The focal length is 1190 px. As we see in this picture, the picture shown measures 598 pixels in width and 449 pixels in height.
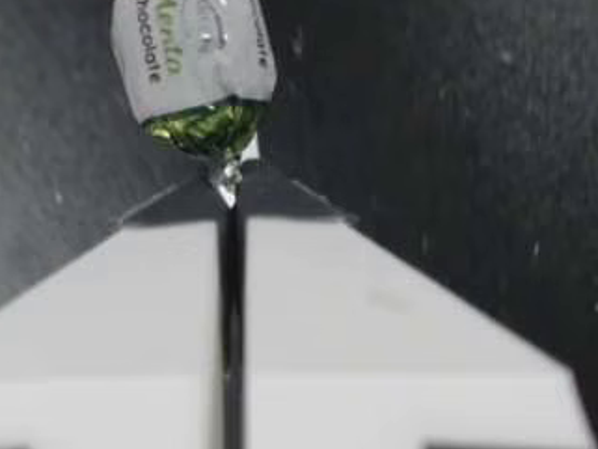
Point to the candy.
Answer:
[187, 30]

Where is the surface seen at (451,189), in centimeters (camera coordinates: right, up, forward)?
(3.9, 0.9, 30.6)

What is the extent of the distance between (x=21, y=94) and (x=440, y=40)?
4.42 inches

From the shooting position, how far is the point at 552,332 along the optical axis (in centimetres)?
29.9

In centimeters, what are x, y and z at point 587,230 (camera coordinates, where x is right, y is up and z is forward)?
(7.3, -0.1, 30.4)

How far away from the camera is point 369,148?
30.8cm

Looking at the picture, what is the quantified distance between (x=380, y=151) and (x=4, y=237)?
3.95 inches

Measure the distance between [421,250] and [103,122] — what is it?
0.294ft

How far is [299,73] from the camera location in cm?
31.3

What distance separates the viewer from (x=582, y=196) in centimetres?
30.6

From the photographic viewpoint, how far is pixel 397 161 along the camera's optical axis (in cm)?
30.8

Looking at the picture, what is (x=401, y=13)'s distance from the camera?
315 millimetres

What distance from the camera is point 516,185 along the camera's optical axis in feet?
1.005

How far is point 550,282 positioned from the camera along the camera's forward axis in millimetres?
301

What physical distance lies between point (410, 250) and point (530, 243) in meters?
0.030
